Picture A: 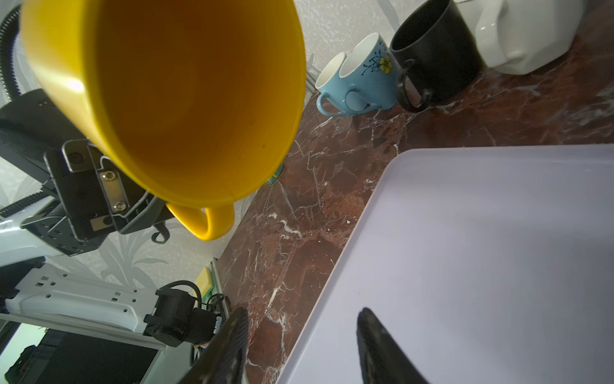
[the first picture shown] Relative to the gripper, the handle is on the right.
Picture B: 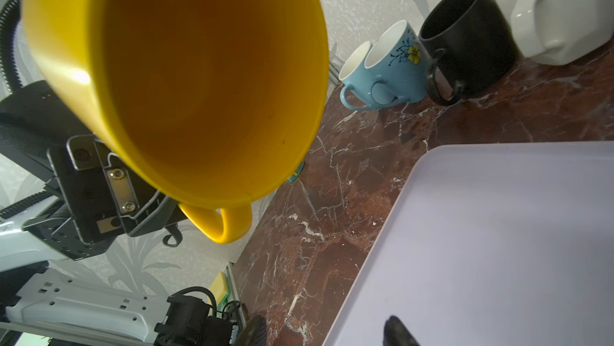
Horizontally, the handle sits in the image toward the right.
